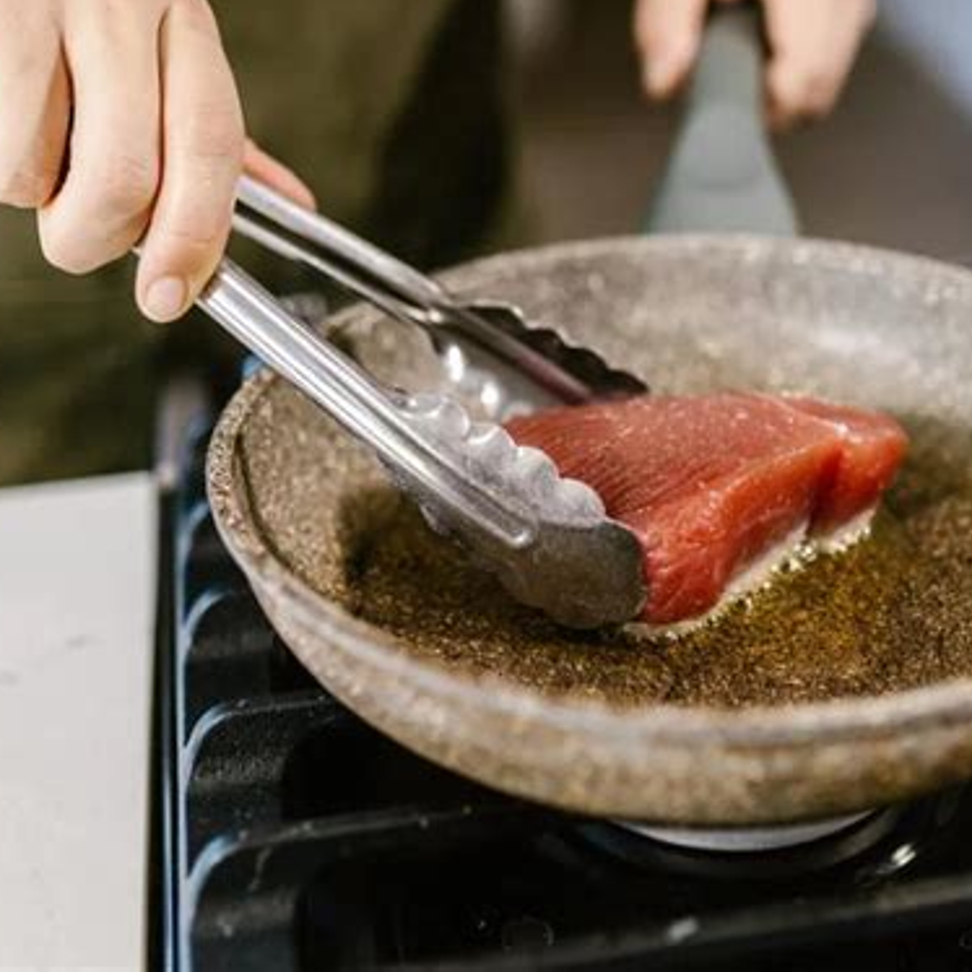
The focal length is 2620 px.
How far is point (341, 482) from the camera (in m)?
0.778
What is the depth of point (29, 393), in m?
1.051
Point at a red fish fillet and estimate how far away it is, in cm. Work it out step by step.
Pixel: (721, 482)
Endpoints: (518, 440), (892, 476)
Size in the image = sqrt((892 - 518)**2 + (476 - 440)**2) = 376 px
True size ~ 10.7 cm
Distance from the camera = focal length * true size / size in the image = 2620 * 10.7 / 376 = 74.6 cm
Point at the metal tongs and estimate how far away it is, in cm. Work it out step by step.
Pixel: (437, 427)
Endpoints: (240, 209), (640, 599)
Size in the image = sqrt((640 - 240)**2 + (599 - 209)**2) = 559 px
True size ~ 14.9 cm
Distance from the camera = focal length * true size / size in the image = 2620 * 14.9 / 559 = 69.8 cm
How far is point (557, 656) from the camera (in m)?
0.709
